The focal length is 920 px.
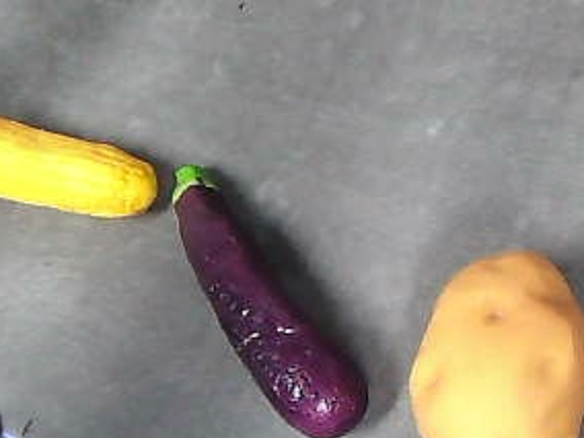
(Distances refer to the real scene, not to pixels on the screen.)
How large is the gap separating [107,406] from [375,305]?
0.14 meters

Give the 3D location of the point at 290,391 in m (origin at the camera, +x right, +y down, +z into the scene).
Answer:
(0.000, 0.070, 0.374)

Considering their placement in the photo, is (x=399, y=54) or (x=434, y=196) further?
(x=399, y=54)

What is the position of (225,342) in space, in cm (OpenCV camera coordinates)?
(-3.2, 5.8, 43.7)

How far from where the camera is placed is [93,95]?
535 mm

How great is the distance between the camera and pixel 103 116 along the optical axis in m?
0.53

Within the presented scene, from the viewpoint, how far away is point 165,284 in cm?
46.5

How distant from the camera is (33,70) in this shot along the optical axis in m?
0.56

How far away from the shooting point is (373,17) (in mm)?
466

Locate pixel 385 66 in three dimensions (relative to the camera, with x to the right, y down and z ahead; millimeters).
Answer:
(46, -74, 452)

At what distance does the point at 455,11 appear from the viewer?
445 mm

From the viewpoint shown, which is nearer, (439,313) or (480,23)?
(439,313)

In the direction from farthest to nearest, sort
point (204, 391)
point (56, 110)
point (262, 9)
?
1. point (56, 110)
2. point (262, 9)
3. point (204, 391)

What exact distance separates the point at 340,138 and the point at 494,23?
0.09 m

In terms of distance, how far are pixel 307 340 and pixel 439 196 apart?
0.09 meters

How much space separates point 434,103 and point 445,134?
1.8cm

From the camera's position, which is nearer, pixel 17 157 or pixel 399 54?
pixel 399 54

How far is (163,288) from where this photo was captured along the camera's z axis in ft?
1.52

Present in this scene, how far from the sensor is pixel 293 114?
467 millimetres

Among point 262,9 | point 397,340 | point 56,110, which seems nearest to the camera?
point 397,340

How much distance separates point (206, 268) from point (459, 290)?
0.411ft

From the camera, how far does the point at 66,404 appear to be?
18.37 inches

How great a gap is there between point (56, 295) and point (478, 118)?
0.781 ft
